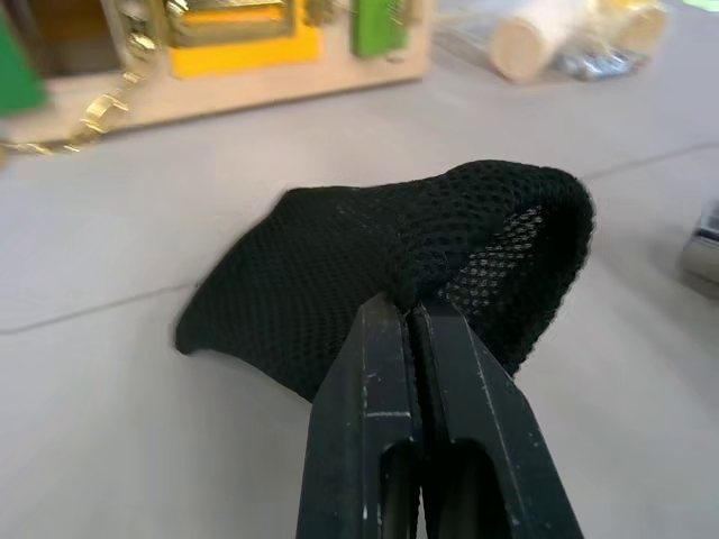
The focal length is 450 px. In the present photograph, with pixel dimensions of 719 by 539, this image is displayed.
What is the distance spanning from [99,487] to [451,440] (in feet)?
0.436

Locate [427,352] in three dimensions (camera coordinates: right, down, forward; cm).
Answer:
(1.1, 1.3, 7.0)

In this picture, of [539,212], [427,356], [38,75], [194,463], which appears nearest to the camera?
[427,356]

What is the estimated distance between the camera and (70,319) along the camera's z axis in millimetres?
184

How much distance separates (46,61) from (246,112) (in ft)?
0.388

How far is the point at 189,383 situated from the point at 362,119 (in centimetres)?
22.3

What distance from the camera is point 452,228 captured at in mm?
94

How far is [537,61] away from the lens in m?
0.354

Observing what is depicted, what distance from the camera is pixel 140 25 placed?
24.0cm

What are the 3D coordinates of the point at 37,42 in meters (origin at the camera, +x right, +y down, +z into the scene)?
(-0.163, -0.116, 0.222)

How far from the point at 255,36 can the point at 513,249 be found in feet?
0.765

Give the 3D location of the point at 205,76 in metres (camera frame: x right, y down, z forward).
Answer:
(-0.096, -0.122, 0.276)

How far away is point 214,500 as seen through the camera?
139 mm

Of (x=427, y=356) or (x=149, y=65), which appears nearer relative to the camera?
(x=427, y=356)

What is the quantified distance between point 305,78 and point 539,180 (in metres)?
0.246

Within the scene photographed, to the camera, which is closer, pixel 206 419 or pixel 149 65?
pixel 206 419

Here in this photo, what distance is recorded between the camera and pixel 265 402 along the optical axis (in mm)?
164

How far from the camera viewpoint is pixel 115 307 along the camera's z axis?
19.1 centimetres

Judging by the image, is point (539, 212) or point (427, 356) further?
point (539, 212)

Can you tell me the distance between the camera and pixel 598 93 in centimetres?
37.5

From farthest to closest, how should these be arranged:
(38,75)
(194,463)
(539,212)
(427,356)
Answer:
(38,75) > (194,463) > (539,212) > (427,356)

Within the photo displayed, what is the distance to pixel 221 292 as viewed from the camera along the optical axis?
16.8 cm

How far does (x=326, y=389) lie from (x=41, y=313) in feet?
0.572
